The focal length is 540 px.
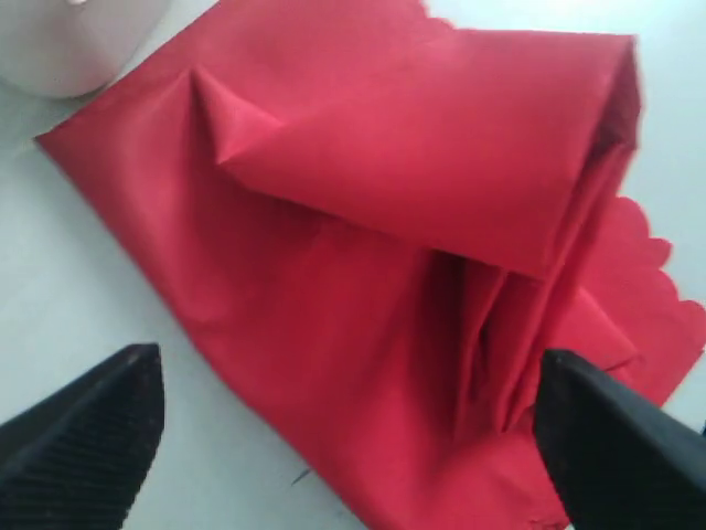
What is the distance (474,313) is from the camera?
1.101ft

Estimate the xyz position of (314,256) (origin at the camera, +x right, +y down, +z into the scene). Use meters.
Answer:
(-0.023, 0.010, 0.336)

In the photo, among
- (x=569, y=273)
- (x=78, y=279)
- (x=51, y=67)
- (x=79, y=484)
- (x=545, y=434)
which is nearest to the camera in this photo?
(x=79, y=484)

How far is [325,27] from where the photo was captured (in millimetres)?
361

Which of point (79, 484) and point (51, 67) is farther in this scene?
point (51, 67)

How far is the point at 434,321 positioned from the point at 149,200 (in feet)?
0.621

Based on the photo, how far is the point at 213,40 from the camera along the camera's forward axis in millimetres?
349

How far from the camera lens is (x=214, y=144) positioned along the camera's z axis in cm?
33.5

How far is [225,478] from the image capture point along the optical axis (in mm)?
326

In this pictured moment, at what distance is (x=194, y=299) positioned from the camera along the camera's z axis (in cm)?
32.3

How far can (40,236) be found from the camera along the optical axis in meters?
0.328

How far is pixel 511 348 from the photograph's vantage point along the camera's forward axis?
327 millimetres

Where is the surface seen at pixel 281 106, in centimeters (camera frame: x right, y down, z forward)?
(-4.5, -8.7, 35.2)

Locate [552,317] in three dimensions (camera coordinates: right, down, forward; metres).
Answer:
(0.129, 0.049, 0.350)

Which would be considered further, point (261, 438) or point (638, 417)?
point (261, 438)

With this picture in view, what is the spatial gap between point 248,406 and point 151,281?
96mm

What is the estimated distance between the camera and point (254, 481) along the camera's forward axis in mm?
329

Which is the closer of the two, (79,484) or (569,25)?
(79,484)

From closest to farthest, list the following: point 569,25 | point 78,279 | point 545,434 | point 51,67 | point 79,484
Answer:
point 79,484, point 545,434, point 51,67, point 78,279, point 569,25

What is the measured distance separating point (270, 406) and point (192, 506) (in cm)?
7.4

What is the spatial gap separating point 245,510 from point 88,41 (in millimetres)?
278

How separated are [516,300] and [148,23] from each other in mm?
283

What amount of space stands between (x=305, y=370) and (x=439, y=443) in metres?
0.097
